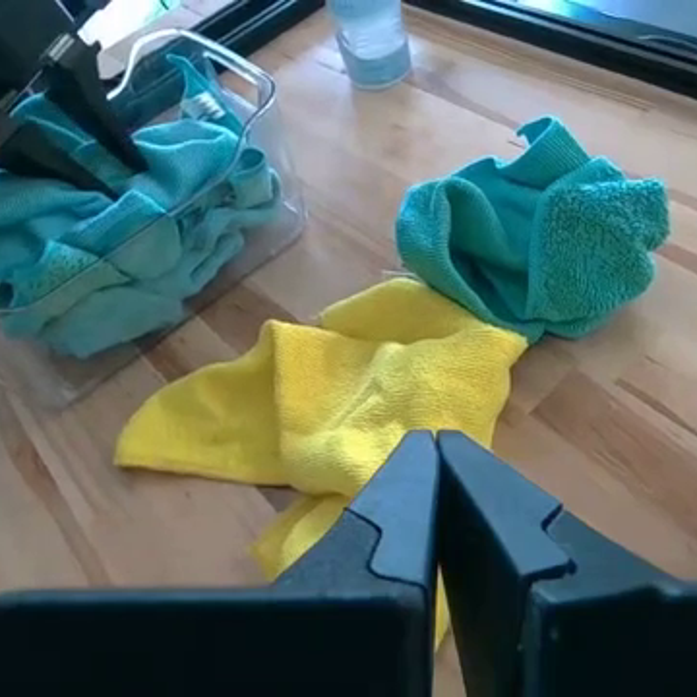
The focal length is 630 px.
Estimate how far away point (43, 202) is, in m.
0.37
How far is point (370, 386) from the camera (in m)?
0.33
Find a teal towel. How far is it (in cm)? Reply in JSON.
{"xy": [531, 233], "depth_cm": 33.4}
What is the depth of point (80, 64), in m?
0.36
